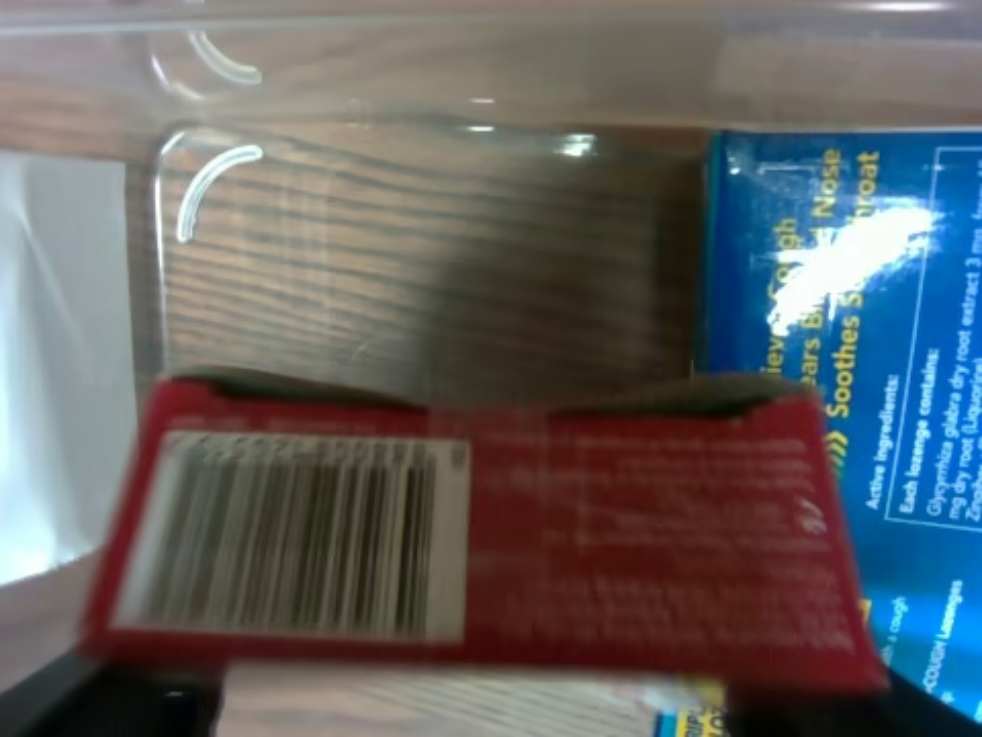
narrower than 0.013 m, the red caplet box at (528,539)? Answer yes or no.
No
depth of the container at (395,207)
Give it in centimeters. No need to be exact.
15
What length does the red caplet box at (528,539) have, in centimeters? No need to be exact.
7
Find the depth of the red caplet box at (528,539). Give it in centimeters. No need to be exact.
6
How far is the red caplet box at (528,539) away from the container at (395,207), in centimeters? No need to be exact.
10
